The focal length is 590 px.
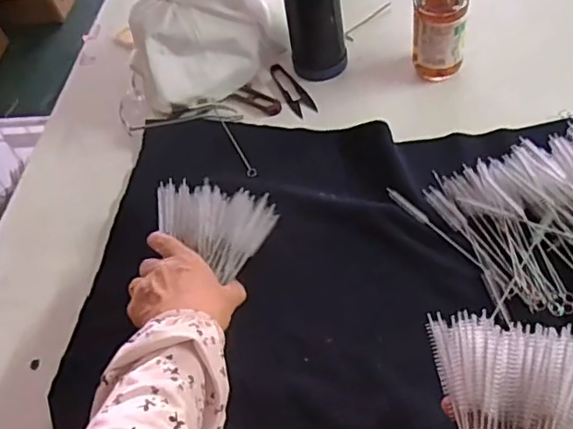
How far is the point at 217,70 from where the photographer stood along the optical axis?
2.310 feet

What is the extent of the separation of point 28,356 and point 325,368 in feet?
0.912

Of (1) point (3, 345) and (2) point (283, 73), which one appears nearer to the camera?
(1) point (3, 345)

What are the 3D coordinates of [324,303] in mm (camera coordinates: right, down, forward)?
(34, 81, 542)

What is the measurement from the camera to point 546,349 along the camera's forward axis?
38.3 centimetres

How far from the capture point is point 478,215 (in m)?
0.565

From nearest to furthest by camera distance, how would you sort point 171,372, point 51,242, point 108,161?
1. point 171,372
2. point 51,242
3. point 108,161

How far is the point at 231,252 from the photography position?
1.828ft

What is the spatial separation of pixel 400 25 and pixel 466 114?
0.179 metres

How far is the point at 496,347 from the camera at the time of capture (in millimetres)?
395

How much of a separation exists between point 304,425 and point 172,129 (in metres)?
0.389

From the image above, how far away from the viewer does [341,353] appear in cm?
51.3

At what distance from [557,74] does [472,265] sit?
29.6cm

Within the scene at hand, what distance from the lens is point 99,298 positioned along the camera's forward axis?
1.901 feet

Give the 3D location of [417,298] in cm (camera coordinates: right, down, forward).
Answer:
(11.8, 7.5, 53.2)

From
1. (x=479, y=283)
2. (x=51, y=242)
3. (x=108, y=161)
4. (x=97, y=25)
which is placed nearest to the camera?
(x=479, y=283)

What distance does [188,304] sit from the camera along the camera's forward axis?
1.551ft

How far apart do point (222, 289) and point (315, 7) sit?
1.154 feet

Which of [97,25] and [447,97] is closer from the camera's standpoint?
[447,97]

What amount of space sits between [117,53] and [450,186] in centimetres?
50.2

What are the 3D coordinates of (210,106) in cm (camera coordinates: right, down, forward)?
(-9.2, -13.0, 72.0)

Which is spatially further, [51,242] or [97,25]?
[97,25]

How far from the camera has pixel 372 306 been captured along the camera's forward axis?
1.757 feet
